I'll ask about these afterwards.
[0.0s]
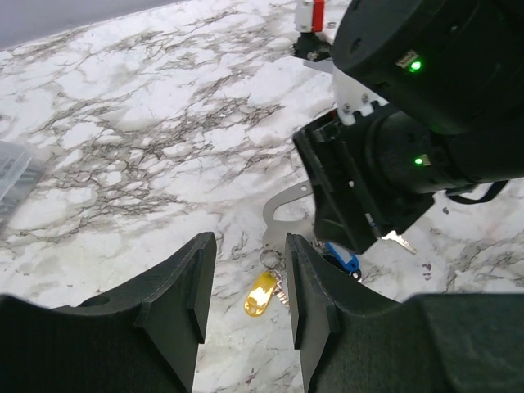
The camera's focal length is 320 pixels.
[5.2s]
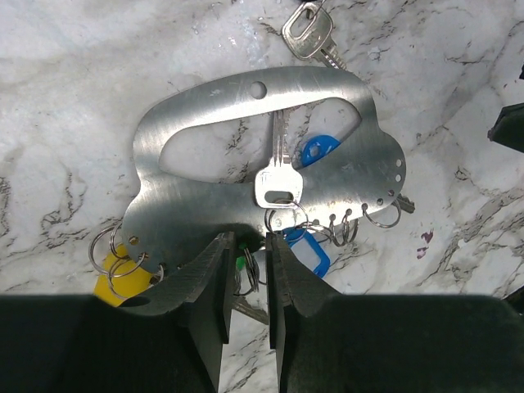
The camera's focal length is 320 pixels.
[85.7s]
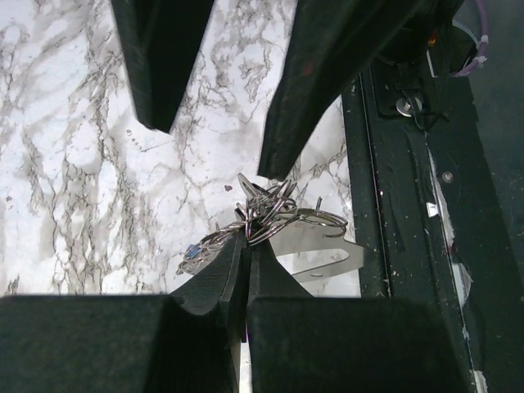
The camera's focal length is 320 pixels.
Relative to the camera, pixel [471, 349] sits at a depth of 29.5 cm.
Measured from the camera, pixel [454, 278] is 31.8 cm away.
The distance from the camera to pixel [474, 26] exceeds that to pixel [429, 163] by 6.2 cm.
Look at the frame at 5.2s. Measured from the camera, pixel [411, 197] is 20.0 cm away.
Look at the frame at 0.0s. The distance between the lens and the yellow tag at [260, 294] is 34.1 cm.
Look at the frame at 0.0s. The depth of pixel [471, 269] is 35.2 cm.
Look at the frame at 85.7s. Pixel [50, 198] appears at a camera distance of 38.9 cm.
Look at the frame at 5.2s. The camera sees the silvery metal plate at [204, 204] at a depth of 15.4 cm.
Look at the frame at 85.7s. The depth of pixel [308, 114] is 8.6 cm.
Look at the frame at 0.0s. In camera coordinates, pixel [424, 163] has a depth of 18.0 cm.
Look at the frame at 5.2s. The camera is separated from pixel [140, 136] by 14.1 cm.
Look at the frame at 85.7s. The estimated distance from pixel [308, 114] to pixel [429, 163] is 32.8 cm.
